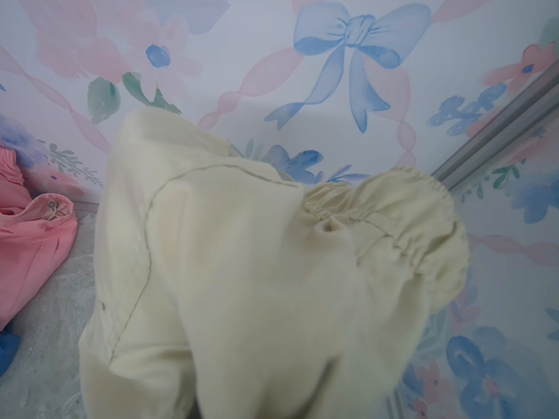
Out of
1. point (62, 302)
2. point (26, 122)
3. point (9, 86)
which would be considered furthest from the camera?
point (62, 302)

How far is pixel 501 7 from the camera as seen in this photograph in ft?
0.920

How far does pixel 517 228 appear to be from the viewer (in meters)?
0.376

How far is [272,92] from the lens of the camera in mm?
334

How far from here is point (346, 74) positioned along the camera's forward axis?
1.056 ft

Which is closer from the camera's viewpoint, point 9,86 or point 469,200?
point 9,86

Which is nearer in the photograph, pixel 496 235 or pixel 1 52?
pixel 1 52

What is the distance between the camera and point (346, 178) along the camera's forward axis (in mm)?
479

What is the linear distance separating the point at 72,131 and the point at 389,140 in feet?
1.733

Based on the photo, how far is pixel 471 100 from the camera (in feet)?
1.189

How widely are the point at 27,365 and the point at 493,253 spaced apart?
2.416 ft

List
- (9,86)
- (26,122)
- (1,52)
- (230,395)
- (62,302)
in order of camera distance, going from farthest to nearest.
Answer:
1. (62,302)
2. (26,122)
3. (9,86)
4. (1,52)
5. (230,395)

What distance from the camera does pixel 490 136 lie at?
1.289 ft

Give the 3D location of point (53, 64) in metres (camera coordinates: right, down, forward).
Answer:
(-0.307, -0.186, 0.277)

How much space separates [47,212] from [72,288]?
0.485ft

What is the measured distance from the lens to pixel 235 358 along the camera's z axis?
8.0 cm

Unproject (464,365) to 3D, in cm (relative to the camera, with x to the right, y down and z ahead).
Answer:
(27.4, 22.1, 41.7)

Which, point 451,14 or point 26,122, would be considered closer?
point 451,14

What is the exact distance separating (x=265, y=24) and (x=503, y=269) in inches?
17.12

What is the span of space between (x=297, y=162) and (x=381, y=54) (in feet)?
0.618

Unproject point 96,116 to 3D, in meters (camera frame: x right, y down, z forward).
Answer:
(-0.294, -0.141, 0.340)

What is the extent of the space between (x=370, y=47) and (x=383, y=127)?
0.120 metres

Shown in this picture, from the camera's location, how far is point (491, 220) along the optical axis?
40.8 centimetres
